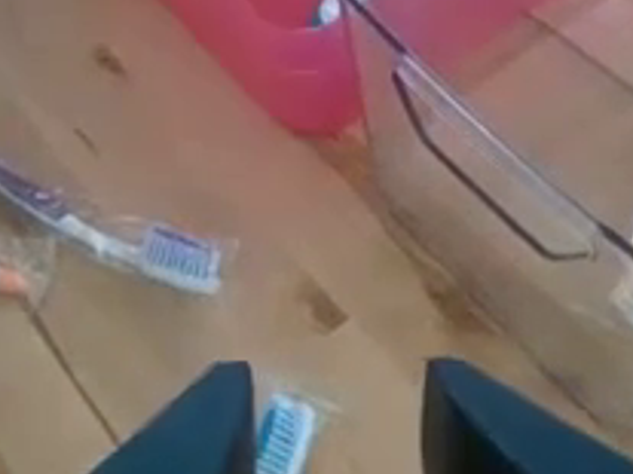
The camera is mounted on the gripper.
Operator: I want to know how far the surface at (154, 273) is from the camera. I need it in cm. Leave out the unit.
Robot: 34.5
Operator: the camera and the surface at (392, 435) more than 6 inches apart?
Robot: yes
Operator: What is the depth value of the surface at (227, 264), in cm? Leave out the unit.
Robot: 35.4
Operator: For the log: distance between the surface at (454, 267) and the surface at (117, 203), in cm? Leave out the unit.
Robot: 12.5
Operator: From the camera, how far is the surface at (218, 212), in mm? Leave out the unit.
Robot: 365
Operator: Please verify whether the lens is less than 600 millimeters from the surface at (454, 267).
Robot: yes
